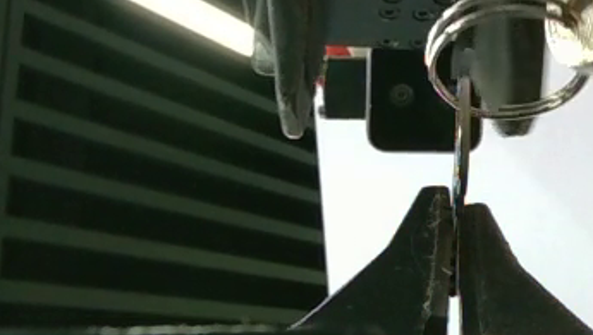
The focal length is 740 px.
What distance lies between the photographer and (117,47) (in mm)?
2537

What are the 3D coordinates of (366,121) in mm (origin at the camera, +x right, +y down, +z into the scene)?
(26, -17, 268)

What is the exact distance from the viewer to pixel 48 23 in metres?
2.468

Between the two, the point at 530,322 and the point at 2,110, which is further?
the point at 2,110

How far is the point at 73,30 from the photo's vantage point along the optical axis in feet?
8.172

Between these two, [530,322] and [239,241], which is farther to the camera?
[239,241]

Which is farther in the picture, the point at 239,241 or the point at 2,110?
the point at 239,241

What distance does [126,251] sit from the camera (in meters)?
2.503

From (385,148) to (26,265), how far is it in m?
2.291

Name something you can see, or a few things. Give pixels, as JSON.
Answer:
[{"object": "key", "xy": [463, 146]}]

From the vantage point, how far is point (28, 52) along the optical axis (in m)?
2.441

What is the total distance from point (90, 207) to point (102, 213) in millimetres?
41

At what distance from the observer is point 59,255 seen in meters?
2.436

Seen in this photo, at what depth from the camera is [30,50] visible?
2440mm

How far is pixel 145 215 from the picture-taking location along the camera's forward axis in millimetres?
2529

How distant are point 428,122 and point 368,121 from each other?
2.2 centimetres

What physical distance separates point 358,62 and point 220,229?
2.382 meters

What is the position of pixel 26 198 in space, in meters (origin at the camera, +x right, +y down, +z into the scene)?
(-0.768, 0.084, 2.407)
